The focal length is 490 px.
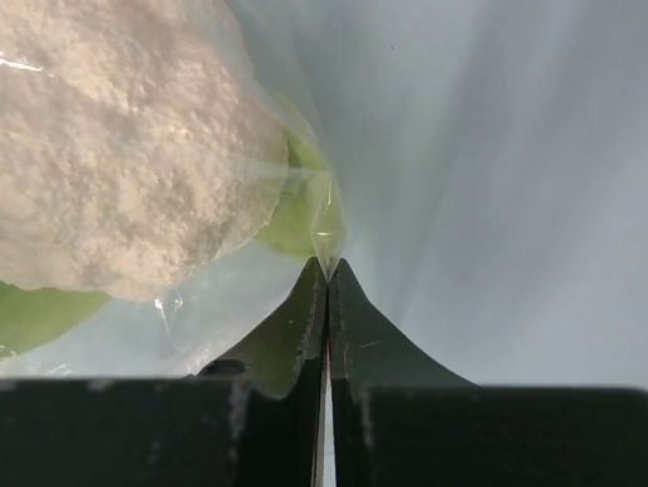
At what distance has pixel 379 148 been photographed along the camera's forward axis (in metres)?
0.181

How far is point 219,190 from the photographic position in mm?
134

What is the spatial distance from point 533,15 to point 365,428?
0.545ft

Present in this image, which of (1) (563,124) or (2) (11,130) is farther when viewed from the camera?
(1) (563,124)

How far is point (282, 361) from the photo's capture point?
8.1cm

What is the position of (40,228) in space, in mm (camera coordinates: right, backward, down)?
(-75, -127, -4)

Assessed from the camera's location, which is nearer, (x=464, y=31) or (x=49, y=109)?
(x=49, y=109)

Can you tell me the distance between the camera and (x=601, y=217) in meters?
0.170

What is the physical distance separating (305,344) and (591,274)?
131 mm

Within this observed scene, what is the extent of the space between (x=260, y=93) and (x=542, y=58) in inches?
3.72

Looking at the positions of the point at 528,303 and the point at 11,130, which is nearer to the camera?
the point at 11,130

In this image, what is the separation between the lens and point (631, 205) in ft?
0.549

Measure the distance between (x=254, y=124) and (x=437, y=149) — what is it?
0.073 m

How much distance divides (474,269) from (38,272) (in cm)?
14.5

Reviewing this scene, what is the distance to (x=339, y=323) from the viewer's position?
100 mm

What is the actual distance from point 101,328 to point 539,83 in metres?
0.192

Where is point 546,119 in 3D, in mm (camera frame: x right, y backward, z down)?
(75, -167, -42)

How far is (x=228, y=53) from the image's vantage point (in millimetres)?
134

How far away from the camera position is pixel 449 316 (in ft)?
0.620

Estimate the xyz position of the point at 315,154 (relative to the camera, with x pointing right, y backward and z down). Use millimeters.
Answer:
(-4, -170, -31)

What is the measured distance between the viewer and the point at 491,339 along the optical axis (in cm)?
18.8
